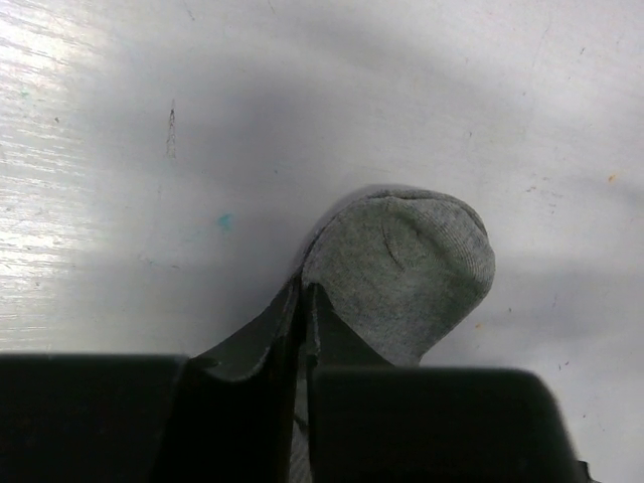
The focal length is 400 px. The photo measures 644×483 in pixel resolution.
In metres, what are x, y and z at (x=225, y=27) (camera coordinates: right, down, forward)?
(-0.028, -0.064, 0.116)

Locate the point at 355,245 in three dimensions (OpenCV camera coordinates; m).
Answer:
(0.014, 0.000, 0.154)

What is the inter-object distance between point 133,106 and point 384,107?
0.278 feet

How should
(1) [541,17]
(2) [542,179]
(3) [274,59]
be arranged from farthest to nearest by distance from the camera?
(2) [542,179] > (1) [541,17] > (3) [274,59]

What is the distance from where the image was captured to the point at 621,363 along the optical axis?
279 mm

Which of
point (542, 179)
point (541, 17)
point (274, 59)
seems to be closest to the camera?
point (274, 59)

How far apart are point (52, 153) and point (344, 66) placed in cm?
9.4

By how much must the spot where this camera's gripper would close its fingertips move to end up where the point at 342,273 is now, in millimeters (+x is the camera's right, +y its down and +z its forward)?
(15, -6, 7)

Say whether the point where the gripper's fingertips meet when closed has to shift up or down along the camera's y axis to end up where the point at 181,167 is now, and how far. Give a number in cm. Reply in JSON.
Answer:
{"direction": "up", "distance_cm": 4.2}

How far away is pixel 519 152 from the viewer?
17.8 cm

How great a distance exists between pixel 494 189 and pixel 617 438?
0.914ft

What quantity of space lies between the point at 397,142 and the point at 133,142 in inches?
3.65

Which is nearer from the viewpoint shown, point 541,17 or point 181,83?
point 181,83

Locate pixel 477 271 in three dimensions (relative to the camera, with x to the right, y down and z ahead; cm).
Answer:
(6.9, 1.2, 17.2)

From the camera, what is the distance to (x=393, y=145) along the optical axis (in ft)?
0.50

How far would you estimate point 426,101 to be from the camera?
150 millimetres

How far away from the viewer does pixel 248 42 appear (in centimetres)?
12.0

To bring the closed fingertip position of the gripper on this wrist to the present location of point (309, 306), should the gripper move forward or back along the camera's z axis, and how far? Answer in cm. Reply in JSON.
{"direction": "back", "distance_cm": 3.2}

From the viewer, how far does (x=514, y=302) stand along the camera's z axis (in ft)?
0.69

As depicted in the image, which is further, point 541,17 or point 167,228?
point 541,17

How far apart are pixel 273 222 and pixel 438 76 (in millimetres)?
84

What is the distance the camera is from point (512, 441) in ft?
0.10

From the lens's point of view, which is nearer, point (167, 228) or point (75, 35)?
point (75, 35)

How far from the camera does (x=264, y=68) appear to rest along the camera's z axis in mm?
124

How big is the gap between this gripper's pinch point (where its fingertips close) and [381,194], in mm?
48

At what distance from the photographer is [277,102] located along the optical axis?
129 mm

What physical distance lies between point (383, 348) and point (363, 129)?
0.10 m
